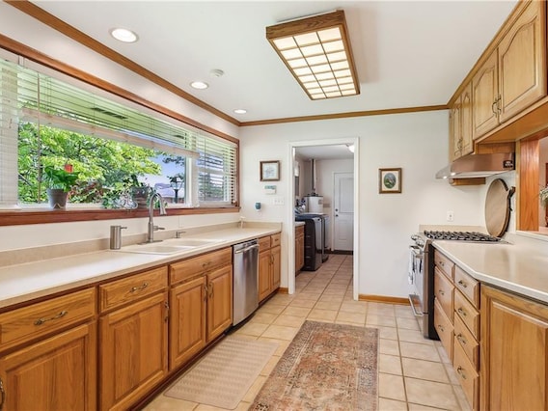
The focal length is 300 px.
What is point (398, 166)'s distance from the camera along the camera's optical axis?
144 inches

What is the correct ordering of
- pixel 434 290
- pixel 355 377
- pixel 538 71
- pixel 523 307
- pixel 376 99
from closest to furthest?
pixel 523 307
pixel 538 71
pixel 355 377
pixel 434 290
pixel 376 99

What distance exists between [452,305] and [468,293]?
431 mm

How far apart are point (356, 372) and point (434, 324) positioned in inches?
38.3

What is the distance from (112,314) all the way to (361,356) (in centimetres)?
190

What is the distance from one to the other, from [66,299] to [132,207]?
1.23 metres

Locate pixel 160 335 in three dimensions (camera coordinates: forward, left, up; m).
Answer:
(1.92, 0.72, -0.83)

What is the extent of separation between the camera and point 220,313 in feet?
8.69

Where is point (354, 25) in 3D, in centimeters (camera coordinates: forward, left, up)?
(194, -52, 117)

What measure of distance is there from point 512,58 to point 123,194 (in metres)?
2.88

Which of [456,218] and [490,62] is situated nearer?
[490,62]

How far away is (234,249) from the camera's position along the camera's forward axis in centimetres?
286

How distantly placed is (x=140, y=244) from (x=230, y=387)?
1.31 meters

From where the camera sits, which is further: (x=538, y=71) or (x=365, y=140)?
(x=365, y=140)

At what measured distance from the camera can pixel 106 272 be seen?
1533 millimetres

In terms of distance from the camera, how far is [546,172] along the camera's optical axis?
4.51m

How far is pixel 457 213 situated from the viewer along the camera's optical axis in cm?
343

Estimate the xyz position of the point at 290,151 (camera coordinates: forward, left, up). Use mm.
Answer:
(4088, -231, 731)

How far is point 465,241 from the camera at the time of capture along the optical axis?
8.69 ft

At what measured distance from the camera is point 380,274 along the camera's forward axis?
3737 mm

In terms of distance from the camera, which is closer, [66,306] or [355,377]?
[66,306]

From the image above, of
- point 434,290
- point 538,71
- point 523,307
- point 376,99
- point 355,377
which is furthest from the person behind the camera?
point 376,99

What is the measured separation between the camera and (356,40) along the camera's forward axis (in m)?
2.10
